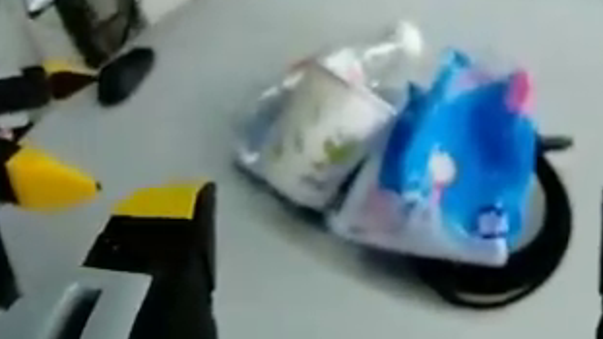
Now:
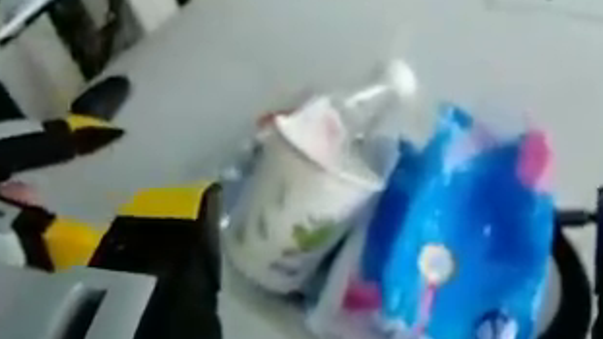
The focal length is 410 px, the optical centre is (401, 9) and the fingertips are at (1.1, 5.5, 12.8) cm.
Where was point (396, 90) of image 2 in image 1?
[404, 48]
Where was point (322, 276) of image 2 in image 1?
[343, 193]
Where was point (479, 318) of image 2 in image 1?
[478, 211]
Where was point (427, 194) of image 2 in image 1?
[432, 119]
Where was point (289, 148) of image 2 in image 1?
[325, 73]
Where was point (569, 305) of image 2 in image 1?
[552, 219]
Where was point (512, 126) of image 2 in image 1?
[503, 67]
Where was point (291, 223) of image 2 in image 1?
[323, 138]
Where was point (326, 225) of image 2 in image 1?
[351, 142]
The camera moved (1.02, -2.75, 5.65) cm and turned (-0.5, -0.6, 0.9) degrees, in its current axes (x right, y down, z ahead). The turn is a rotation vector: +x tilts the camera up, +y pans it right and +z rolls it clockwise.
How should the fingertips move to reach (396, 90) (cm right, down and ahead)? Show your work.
Same point in image 1: (404, 48)
Lens distortion: small
Without the rotation = (404, 48) rotated by (0.5, 0.6, -0.9) degrees = (409, 44)
Disparity in y = 44 − 90 = -46 px
Pixels from centre = 44 − 9 = 35 px
Depth = (focal length × move down − pixels from centre × move ahead) / disparity = (410 × (-2.75) − 35 × 5.65) / (-46) = (-1127.5 − 197.75) / (-46) = -1325.25 / (-46) = 28.8 cm
Right of the camera = (x − centre x) × depth / focal length = (396 − 401) × 28.8 / 410 = -0.4 cm
Down from the camera = (y − centre y) × depth / focal length = (90 − 9) × 28.8 / 410 = 5.7 cm
Offset = (right, down, depth) − fingertips = (-0.4, 5.7, 28.8) − (1.1, 5.5, 12.8) = (-1.5, 0.2, 16.0) cm
Between the fingers? no
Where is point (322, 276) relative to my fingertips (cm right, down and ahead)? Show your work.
Same point in image 1: (343, 193)
Lens distortion: too large to triangulate
Depth ≈ 18.2 cm
Right of the camera ≈ -4.2 cm
Down from the camera ≈ 14.2 cm
Offset = (right, down, depth) − fingertips = (-4.2, 14.2, 18.2) − (1.1, 5.5, 12.8) = (-5.3, 8.7, 5.4) cm
Between the fingers? no
